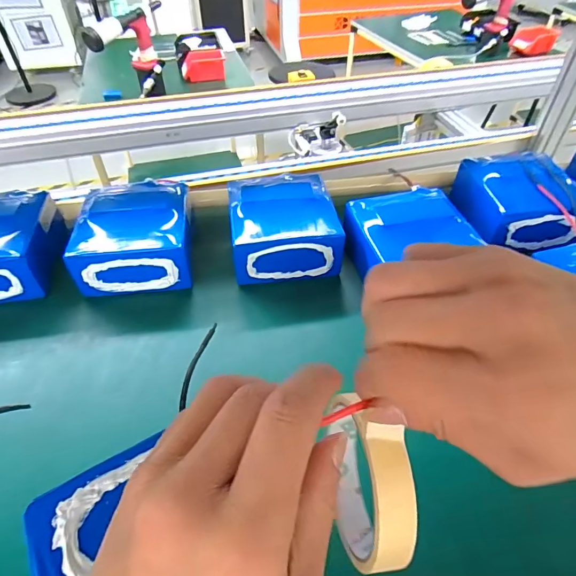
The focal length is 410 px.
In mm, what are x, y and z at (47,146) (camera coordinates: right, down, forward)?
(-754, -443, 1293)

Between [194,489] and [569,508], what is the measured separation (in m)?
0.331

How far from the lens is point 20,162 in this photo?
1.270 m

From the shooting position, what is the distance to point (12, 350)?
0.488 metres

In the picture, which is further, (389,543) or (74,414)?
(74,414)

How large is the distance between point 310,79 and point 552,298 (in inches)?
53.13

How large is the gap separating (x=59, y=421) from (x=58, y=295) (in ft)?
0.626

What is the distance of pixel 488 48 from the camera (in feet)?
4.594

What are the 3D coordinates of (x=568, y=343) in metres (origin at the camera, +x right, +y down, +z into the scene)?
(0.088, 0.017, 0.129)

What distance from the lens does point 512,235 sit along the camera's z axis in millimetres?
556

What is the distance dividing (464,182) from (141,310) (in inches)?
19.56

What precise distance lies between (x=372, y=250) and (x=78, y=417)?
37.0cm

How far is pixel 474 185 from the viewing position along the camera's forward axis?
0.597m

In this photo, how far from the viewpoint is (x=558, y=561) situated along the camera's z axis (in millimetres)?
322

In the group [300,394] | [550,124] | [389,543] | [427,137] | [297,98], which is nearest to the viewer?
[300,394]

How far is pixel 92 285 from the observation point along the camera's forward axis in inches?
20.26

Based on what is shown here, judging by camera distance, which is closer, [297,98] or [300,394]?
[300,394]

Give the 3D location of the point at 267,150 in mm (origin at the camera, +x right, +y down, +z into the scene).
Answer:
(-110, -733, 2199)

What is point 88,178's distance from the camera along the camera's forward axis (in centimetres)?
136.8

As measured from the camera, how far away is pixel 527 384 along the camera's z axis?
12.7cm

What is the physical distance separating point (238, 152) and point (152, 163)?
42.7cm

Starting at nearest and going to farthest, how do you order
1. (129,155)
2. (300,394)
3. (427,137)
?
(300,394) < (427,137) < (129,155)

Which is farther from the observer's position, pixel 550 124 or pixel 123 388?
pixel 550 124
